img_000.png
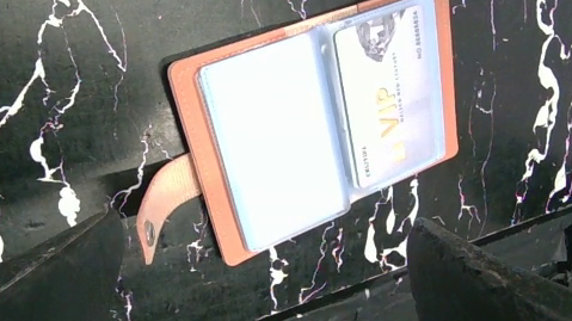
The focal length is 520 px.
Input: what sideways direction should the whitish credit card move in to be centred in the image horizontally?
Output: Left
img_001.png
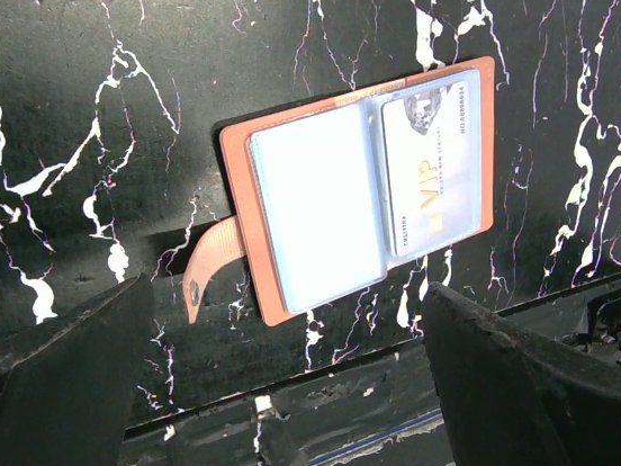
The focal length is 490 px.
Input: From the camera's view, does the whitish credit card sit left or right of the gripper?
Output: Right
